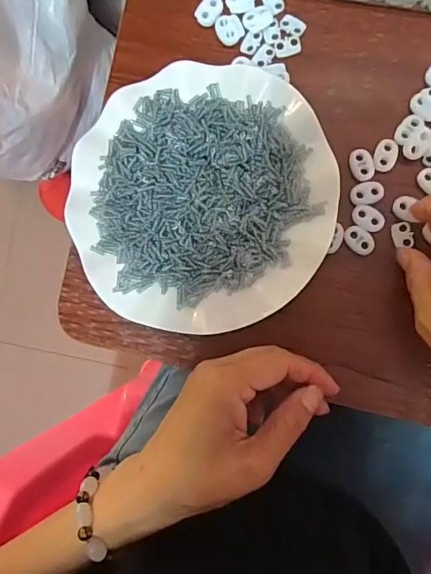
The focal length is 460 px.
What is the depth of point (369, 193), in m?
0.321
